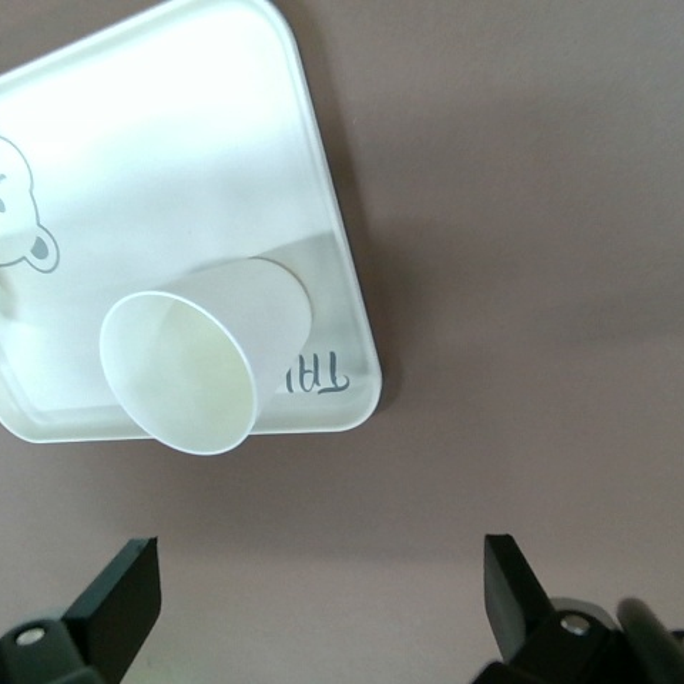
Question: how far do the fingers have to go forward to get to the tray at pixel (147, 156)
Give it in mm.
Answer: 145 millimetres.

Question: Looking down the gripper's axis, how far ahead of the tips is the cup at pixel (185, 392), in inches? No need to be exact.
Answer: 4 inches.

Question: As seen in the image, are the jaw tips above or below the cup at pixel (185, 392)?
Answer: Below.

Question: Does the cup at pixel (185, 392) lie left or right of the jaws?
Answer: Left.

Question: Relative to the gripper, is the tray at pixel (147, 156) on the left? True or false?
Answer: True.

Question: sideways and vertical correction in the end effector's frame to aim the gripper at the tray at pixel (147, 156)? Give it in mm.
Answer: Left: 99 millimetres; up: 144 millimetres.

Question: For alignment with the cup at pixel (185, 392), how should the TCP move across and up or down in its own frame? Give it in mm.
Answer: Left: 73 millimetres; up: 24 millimetres.

